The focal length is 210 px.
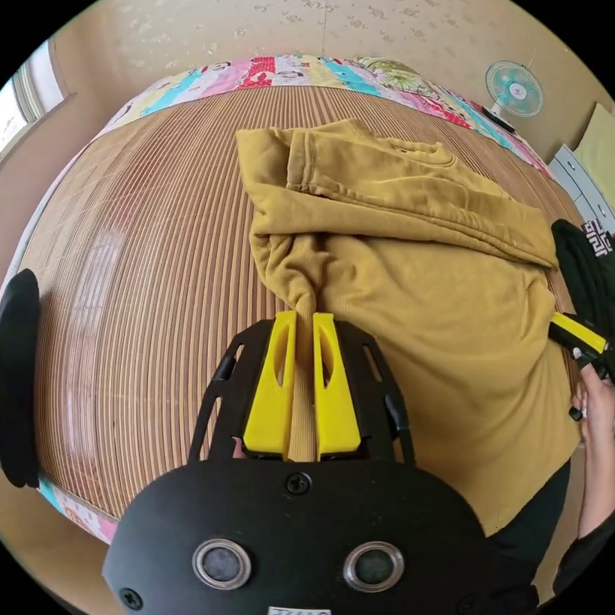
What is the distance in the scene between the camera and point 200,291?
0.212 m

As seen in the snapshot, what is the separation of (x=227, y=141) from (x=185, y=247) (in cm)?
25.6

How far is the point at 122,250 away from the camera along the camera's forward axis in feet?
0.757

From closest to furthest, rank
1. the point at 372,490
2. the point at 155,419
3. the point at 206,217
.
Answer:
the point at 372,490 → the point at 155,419 → the point at 206,217

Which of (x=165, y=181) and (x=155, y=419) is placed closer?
(x=155, y=419)

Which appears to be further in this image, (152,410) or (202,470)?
(152,410)

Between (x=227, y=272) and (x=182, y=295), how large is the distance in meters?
0.056

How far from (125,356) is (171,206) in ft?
0.708

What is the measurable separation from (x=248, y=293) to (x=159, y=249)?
0.144 m

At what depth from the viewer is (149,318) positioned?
0.655ft

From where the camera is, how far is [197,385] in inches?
7.02

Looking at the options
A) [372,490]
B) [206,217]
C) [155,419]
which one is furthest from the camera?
[206,217]

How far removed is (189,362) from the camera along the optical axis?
0.609 ft

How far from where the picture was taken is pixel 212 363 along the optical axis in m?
0.187

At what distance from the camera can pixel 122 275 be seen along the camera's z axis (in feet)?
0.712

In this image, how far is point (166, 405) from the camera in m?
0.169

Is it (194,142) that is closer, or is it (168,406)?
(168,406)

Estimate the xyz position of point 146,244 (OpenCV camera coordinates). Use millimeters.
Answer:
(-218, -88, 233)

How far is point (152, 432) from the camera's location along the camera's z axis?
158 mm

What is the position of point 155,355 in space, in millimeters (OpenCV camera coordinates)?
(-160, 48, 185)

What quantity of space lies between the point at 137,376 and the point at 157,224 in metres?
0.204

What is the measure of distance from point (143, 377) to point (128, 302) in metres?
0.096

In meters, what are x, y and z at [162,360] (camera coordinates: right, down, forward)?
(-0.149, 0.053, 0.184)
